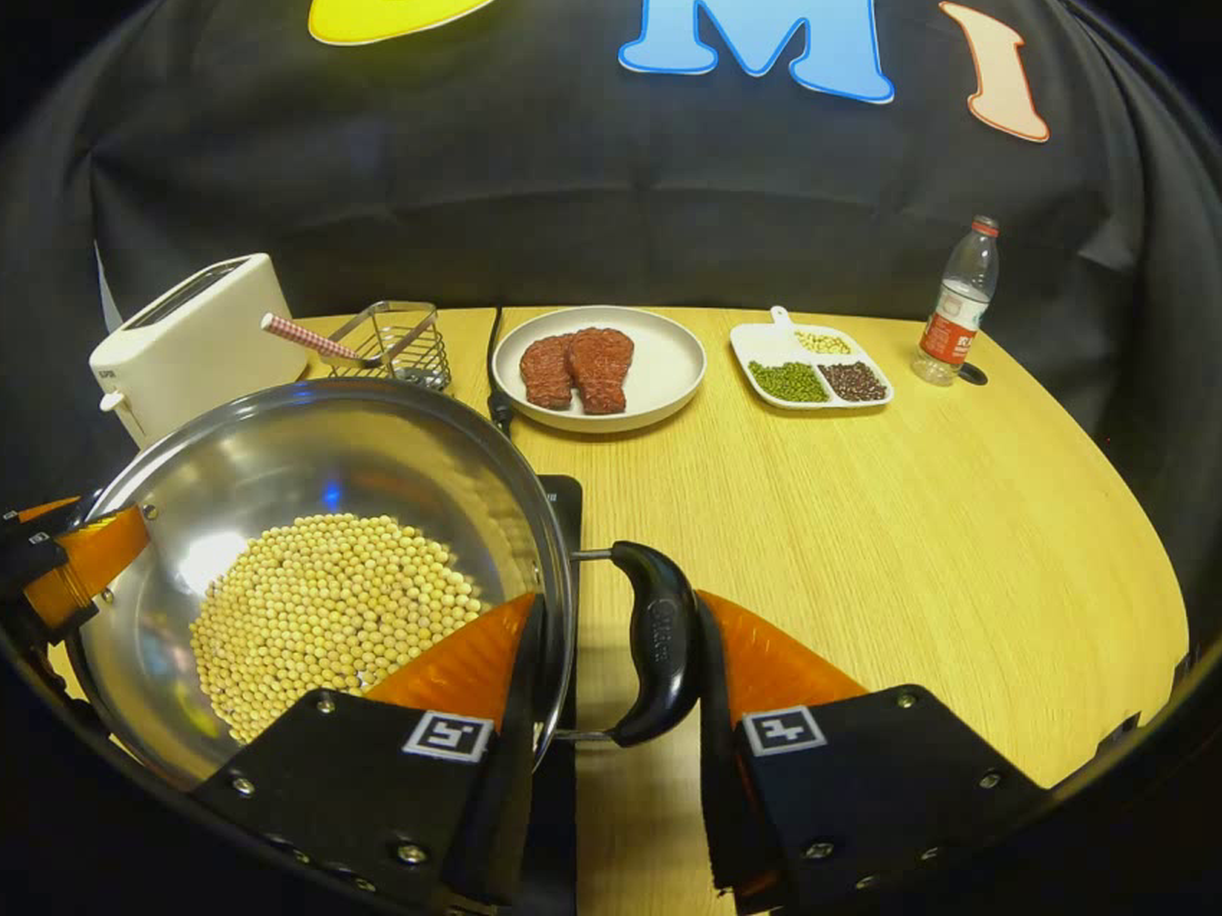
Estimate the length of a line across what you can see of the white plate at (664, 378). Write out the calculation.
Physical size: about 21.2 cm
Edge pixels: (492, 368), (703, 368)
Apparent size = 703 - 492 = 211 px
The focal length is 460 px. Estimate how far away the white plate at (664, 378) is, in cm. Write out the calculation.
Distance from the camera = focal length * physical size / apparent size = 460 * 21.2 / 211 = 46.2 cm
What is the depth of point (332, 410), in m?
0.211
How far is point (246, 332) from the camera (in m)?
0.349
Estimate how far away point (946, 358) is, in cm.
43.0
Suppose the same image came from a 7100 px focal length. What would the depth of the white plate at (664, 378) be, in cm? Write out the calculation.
Distance from the camera = focal length * physical size / apparent size = 7100 * 21.2 / 211 = 713.4 cm
